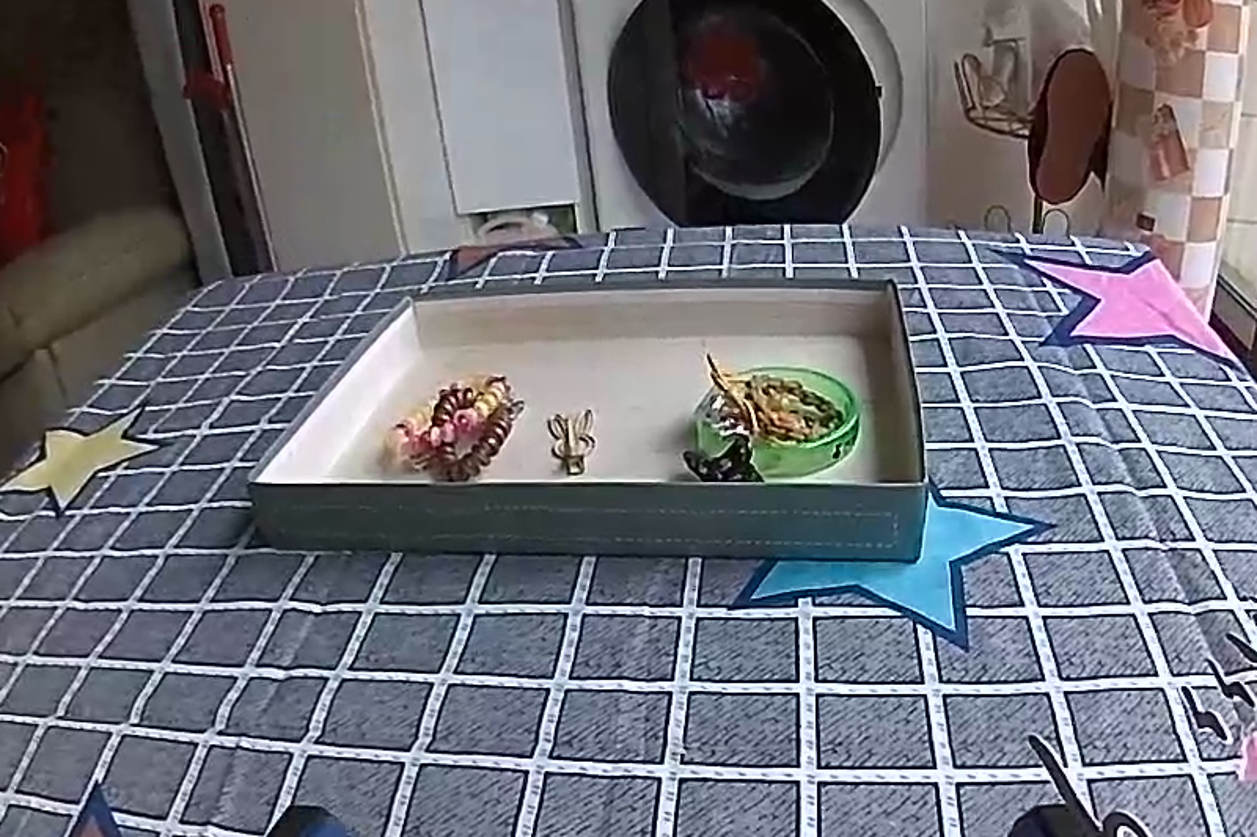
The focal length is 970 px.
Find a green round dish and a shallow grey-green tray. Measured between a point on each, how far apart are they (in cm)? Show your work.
Green round dish: pixel (817, 453), depth ≈ 42.3 cm
Shallow grey-green tray: pixel (624, 354), depth ≈ 54.3 cm
Difference in the image plane ≈ 11.6 cm
Depth difference = 54.3 − 42.3 = 12.0 cm
Straight-line distance = √(difference in the image plane² + depth difference²) = √(11.6² + 12.0²) = 16.7 cm
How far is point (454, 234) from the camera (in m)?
1.69
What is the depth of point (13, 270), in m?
1.12
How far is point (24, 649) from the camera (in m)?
0.38
